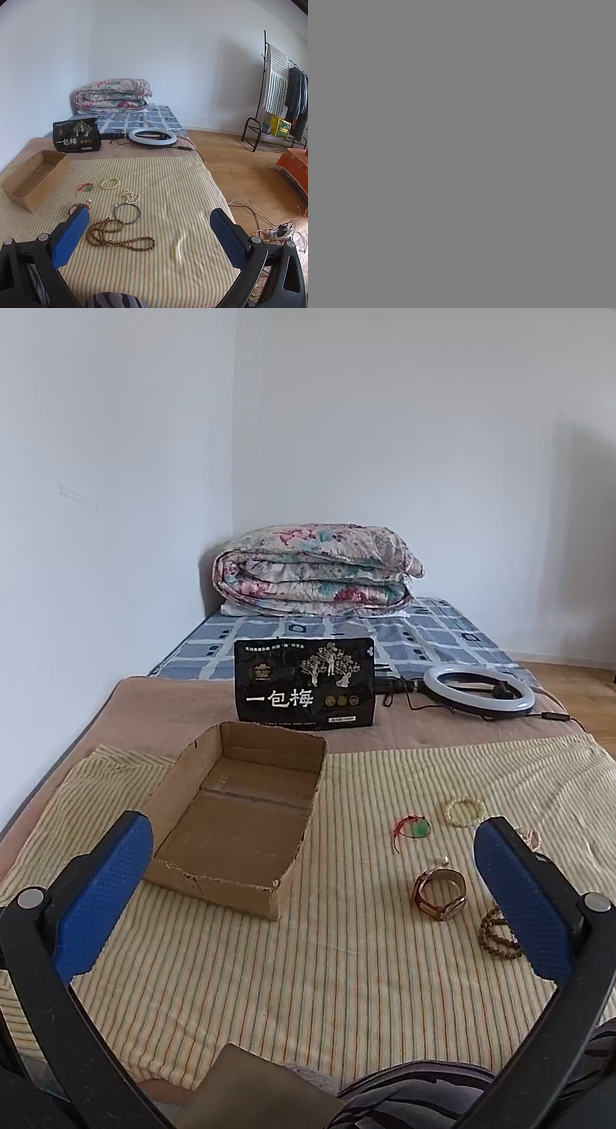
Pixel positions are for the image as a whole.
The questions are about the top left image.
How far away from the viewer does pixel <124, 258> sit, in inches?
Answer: 9.7 inches
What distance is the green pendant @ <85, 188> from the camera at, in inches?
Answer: 16.7 inches
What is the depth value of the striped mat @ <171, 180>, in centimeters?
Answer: 49.0 centimeters
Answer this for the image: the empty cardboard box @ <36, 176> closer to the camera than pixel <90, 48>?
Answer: yes
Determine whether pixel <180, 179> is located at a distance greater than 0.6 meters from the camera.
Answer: no
